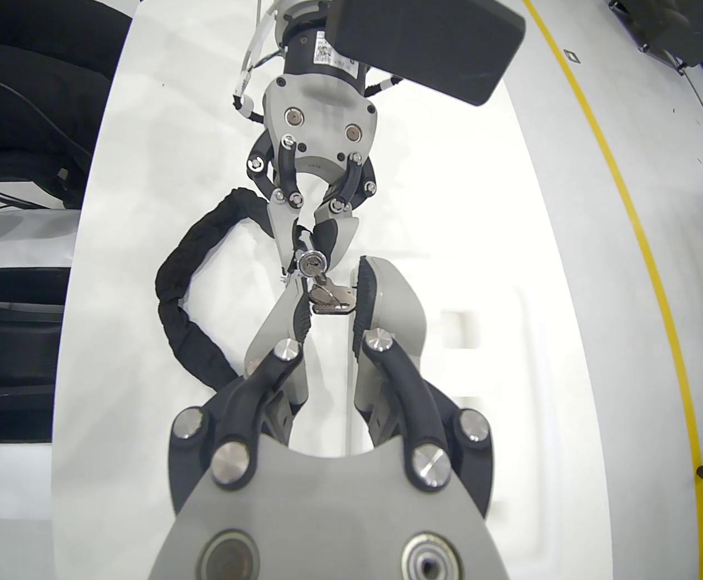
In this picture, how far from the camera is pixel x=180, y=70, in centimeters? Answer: 32.6 centimetres
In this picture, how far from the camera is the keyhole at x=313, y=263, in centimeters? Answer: 16.6 centimetres
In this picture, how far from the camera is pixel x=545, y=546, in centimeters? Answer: 23.9 centimetres
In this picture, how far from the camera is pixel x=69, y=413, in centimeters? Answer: 22.4 centimetres
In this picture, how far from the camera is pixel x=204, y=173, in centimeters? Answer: 30.1 centimetres
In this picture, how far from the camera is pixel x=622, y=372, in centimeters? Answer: 112.7 centimetres
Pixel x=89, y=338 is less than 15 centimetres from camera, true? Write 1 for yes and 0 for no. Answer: 0
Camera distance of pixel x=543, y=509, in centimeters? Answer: 24.9 centimetres
